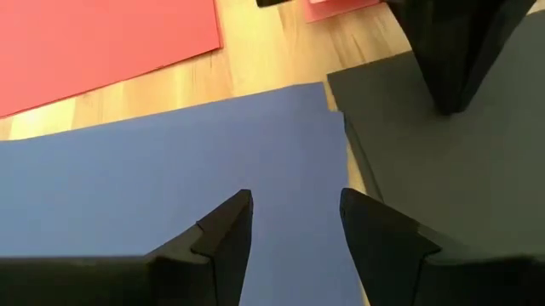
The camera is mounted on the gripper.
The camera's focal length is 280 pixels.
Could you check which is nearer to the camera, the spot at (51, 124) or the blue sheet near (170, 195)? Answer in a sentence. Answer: That would be the blue sheet near (170, 195).
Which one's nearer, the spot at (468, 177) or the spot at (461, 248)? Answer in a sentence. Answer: The spot at (461, 248) is nearer.
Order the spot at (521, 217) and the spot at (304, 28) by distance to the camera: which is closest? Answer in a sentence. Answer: That would be the spot at (521, 217).
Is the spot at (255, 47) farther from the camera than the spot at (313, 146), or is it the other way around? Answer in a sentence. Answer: My answer is the spot at (255, 47).
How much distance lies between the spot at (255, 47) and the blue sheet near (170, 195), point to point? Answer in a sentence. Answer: They're about 4.7 in apart.
